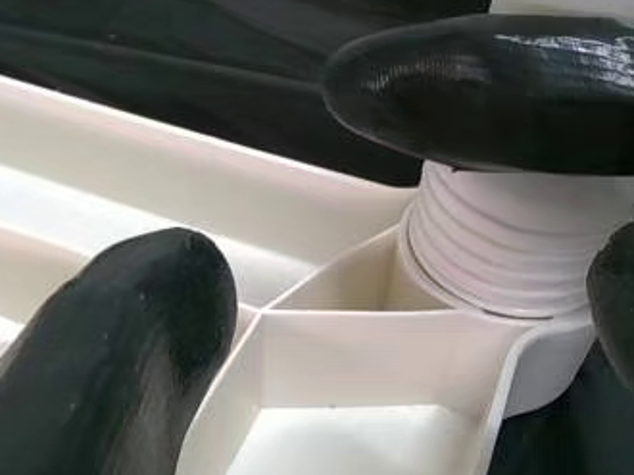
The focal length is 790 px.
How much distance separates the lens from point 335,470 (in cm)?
15.0

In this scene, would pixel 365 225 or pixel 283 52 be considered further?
pixel 283 52

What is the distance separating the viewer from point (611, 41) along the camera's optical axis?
106mm

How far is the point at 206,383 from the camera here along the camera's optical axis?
0.314 feet

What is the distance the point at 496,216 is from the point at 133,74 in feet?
0.575

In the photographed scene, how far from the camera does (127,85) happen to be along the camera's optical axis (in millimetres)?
275

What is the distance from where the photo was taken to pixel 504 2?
0.140 m

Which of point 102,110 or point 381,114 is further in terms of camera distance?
point 102,110

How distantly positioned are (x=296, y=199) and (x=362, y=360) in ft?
0.187

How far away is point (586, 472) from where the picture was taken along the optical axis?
16.8 centimetres

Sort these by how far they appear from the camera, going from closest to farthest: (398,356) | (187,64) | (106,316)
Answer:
(106,316) < (398,356) < (187,64)

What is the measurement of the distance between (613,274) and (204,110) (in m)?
0.192

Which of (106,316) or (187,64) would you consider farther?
(187,64)

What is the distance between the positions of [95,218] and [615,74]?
0.478 ft

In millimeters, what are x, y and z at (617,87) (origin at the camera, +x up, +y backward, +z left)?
(20, -104, -41)

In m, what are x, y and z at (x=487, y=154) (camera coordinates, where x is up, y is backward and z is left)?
(0.012, -0.114, -0.025)

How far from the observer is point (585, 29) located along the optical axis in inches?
4.25

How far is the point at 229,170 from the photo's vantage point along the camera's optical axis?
205 mm

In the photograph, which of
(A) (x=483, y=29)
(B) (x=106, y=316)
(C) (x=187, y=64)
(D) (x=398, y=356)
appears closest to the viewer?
(B) (x=106, y=316)

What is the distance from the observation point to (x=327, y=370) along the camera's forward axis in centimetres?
15.9

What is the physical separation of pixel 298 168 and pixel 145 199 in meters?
0.044

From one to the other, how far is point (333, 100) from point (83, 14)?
0.219m

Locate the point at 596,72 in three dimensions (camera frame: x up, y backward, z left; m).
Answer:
(0.023, -0.104, -0.038)
